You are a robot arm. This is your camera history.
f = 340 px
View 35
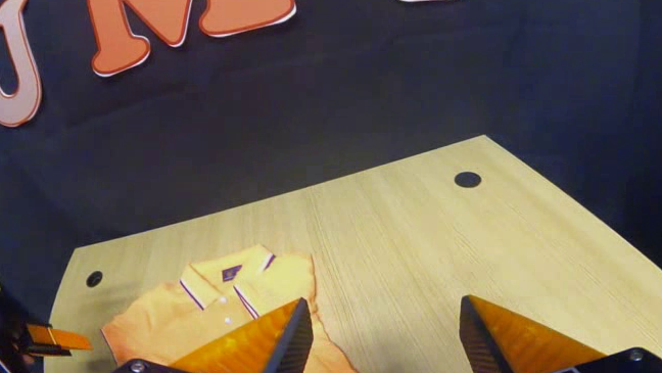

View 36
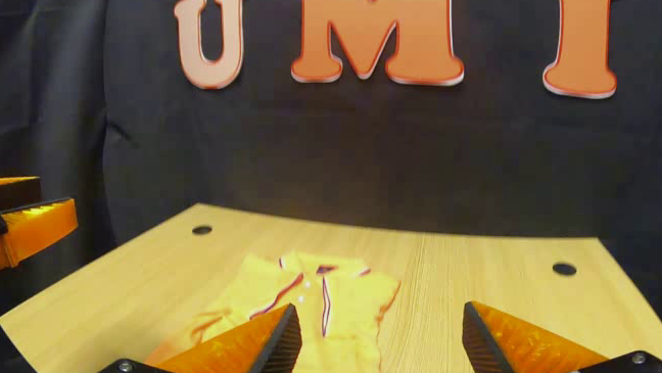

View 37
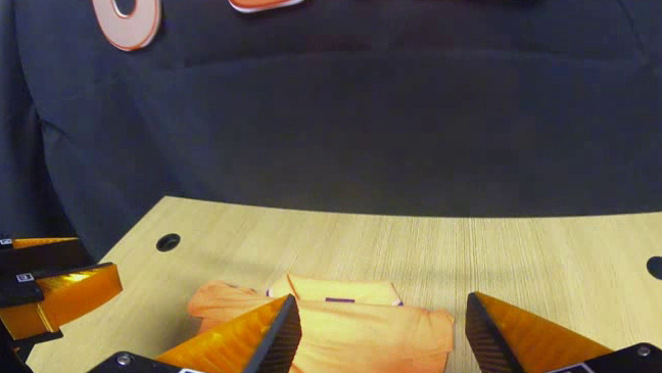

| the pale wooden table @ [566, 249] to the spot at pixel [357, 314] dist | 30.8 cm. |
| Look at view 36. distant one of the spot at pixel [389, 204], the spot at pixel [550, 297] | The spot at pixel [389, 204]. |
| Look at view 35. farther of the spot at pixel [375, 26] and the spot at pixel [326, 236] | The spot at pixel [326, 236]. |
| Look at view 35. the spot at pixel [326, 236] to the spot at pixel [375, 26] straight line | 39.7 cm. |
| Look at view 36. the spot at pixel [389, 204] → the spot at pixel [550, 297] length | 39.9 cm. |
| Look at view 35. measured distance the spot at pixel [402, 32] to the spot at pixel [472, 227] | 37.6 cm. |
